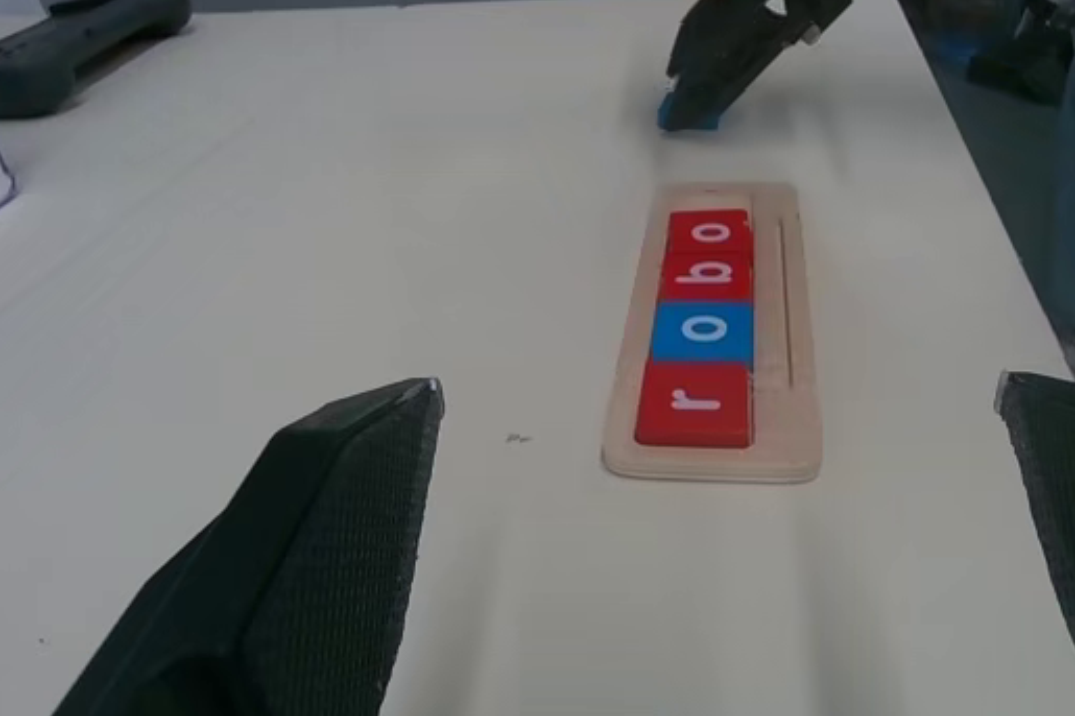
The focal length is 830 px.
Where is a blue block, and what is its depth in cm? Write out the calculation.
Location: (691, 332)
Endpoints: (652, 336), (752, 336)
Apparent size = 752 - 652 = 100 px
Actual size ≈ 3.3 cm
Distance from the camera = focal length × actual size / apparent size = 830 × 3.3 / 100 = 27.4 cm
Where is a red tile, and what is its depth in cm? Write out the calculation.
Location: (691, 401)
Endpoints: (640, 403), (751, 406)
Apparent size = √((751 - 640)² + (406 - 403)²) = 111 px
Actual size ≈ 3.3 cm
Distance from the camera = focal length × actual size / apparent size = 830 × 3.3 / 111 = 24.7 cm
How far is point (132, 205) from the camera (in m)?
0.395
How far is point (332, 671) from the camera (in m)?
0.070
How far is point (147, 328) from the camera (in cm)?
30.9
